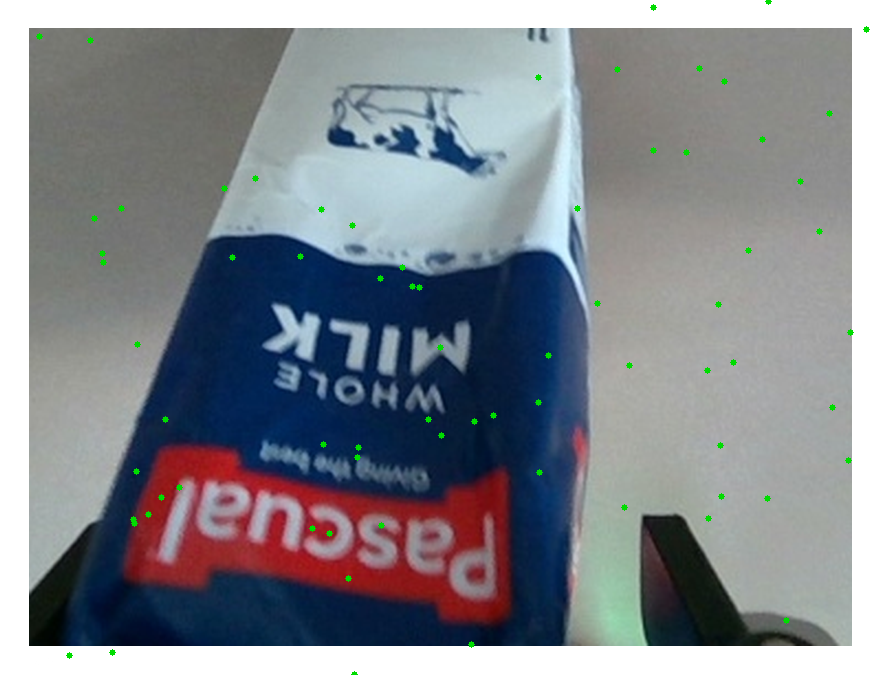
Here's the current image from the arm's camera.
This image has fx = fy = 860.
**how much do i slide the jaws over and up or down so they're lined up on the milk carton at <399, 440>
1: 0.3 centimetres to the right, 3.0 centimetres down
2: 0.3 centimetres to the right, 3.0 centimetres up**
2

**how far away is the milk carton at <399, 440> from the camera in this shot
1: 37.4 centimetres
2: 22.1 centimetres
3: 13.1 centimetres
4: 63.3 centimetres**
3

